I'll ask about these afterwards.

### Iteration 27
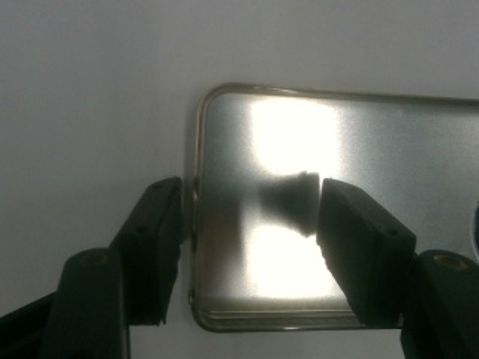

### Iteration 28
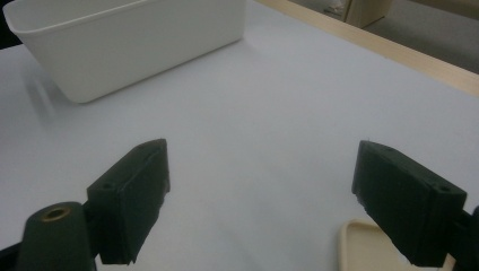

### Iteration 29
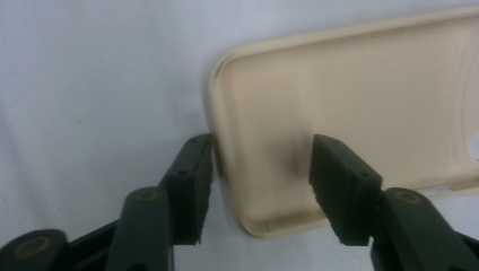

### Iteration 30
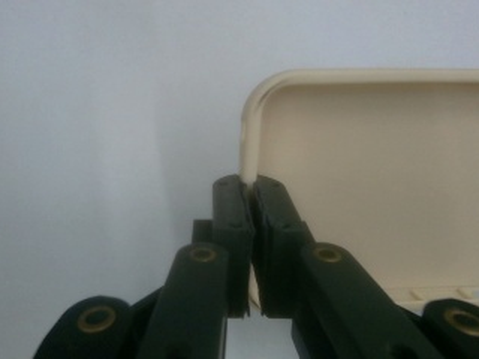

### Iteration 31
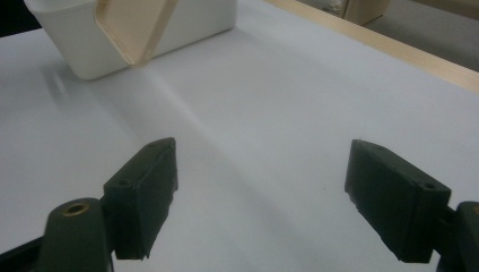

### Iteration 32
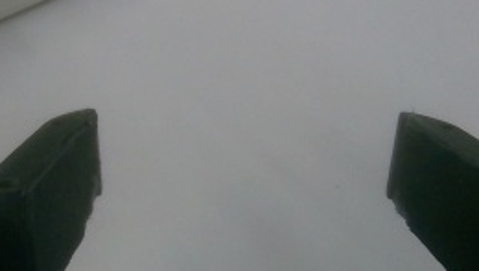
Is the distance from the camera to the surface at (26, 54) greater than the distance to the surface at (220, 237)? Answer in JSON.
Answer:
{"result": true}
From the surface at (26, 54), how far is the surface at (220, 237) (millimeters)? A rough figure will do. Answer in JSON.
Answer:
{"result_mm": 217}
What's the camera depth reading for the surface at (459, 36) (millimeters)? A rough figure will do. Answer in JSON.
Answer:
{"result_mm": 309}
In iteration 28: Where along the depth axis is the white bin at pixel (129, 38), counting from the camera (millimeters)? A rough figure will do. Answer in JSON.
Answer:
{"result_mm": 276}
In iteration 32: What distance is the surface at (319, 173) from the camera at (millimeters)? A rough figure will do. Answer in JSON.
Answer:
{"result_mm": 234}
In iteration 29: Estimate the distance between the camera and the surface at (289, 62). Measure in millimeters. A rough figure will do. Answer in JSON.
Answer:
{"result_mm": 103}
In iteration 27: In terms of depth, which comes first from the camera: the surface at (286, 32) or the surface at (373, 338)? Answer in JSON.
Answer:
{"result": "surface at (286, 32)"}
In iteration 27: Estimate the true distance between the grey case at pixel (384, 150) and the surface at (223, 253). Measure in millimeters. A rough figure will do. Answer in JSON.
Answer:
{"result_mm": 67}
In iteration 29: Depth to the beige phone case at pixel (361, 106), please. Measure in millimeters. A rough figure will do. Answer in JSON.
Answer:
{"result_mm": 112}
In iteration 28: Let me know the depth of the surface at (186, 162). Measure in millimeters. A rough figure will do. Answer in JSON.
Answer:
{"result_mm": 237}
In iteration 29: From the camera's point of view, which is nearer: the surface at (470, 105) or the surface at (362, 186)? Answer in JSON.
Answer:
{"result": "surface at (362, 186)"}
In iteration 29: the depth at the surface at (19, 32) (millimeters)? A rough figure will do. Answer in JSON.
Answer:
{"result_mm": 89}
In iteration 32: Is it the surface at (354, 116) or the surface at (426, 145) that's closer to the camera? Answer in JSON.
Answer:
{"result": "surface at (426, 145)"}
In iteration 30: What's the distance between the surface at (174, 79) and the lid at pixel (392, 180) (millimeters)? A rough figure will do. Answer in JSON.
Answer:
{"result_mm": 120}
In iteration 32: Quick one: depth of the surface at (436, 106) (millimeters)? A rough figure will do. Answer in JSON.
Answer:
{"result_mm": 266}
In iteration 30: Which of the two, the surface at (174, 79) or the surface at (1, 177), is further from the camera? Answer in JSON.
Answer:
{"result": "surface at (174, 79)"}
